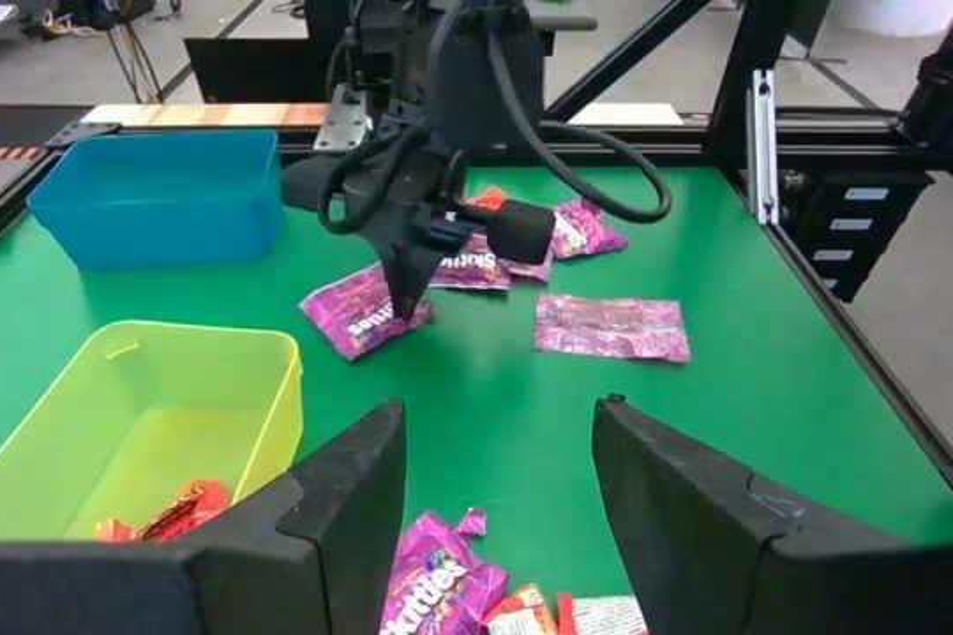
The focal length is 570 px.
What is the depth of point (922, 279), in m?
1.81
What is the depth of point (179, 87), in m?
2.89
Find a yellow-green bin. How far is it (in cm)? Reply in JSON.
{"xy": [168, 408], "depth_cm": 37.0}
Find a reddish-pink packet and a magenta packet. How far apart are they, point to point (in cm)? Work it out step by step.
Reddish-pink packet: pixel (630, 328), depth: about 43.0 cm
Magenta packet: pixel (348, 307), depth: about 44.0 cm
Gap across the image: about 21.5 cm
Depth gap = 44.0 - 43.0 = 1.0 cm
Distance = sqrt(gap across the image^2 + depth gap^2) = sqrt(21.5^2 + 1.0^2) = 21.5 cm
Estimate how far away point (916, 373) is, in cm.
151.5
